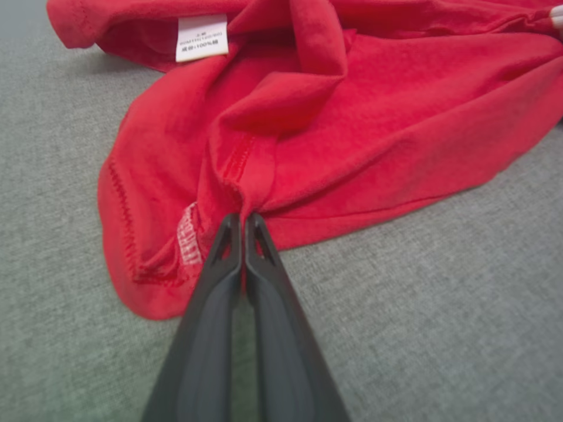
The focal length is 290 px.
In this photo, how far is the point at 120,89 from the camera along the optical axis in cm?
14.5

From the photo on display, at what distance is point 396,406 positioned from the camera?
0.09 metres

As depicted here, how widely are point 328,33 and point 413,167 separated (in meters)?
0.07

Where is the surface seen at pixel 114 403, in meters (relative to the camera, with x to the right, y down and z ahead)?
(-0.048, 0.056, 0.078)

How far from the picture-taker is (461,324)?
0.10 meters

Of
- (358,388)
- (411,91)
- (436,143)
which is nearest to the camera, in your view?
(358,388)

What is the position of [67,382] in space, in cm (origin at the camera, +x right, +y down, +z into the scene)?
(-6.3, 5.1, 7.8)

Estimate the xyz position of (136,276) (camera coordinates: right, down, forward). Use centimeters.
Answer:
(-4.6, 2.1, 8.8)

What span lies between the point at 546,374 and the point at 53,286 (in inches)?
6.69

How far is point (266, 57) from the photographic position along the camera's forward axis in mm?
150

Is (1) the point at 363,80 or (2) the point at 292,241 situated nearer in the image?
(2) the point at 292,241

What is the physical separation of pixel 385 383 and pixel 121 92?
0.575 feet

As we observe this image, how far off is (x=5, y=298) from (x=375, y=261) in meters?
0.13

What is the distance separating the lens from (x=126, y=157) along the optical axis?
102 millimetres

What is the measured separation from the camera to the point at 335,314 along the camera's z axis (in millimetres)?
100

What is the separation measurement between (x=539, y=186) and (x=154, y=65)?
0.21m

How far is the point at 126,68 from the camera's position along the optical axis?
15.6 centimetres

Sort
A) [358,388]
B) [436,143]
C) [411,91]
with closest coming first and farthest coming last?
[358,388] < [436,143] < [411,91]

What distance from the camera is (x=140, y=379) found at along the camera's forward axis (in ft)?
0.27

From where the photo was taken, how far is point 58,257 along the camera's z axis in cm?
9.4

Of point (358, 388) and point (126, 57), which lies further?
point (126, 57)

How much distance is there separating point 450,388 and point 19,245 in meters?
0.15
